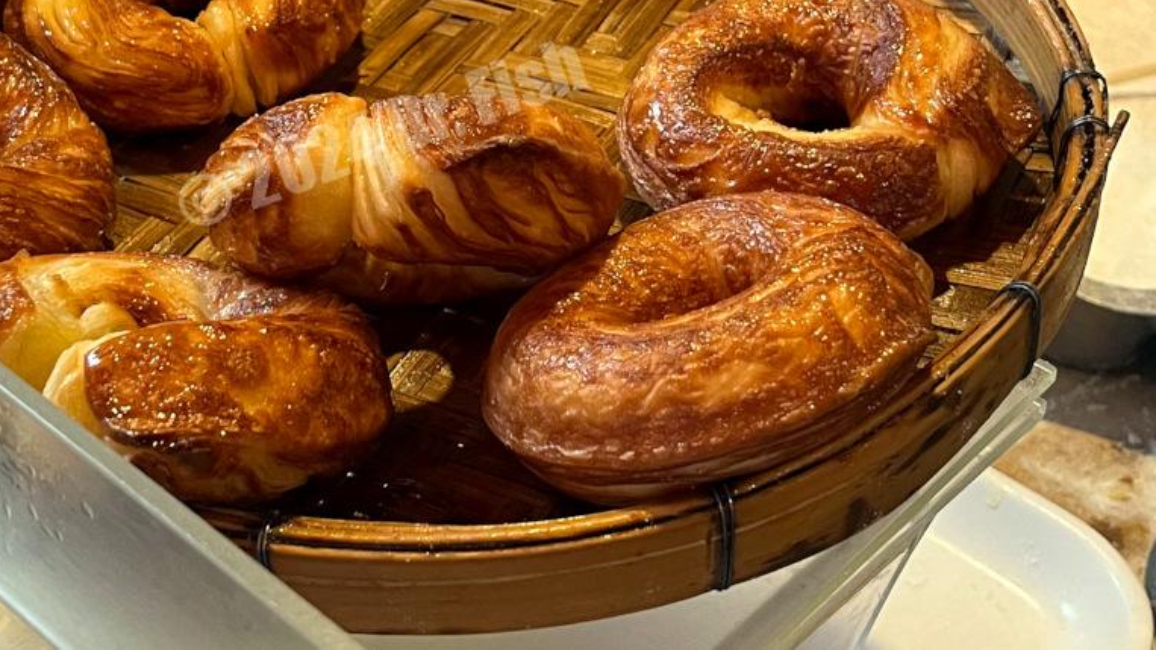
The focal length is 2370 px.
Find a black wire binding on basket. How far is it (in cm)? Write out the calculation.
Position in the image: (724, 535)
Edge pixels: (724, 481), (724, 588)
Apparent size = 588 − 481 = 107 px
Actual size ≈ 2.2 cm
Depth = focal length × actual size ÷ apparent size = 2370 × 2.2 ÷ 107 = 48.7 cm
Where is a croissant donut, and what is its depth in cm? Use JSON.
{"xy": [187, 365], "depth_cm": 47.8}
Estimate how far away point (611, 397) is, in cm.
47.9
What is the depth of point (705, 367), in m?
0.473
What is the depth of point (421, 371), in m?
0.542
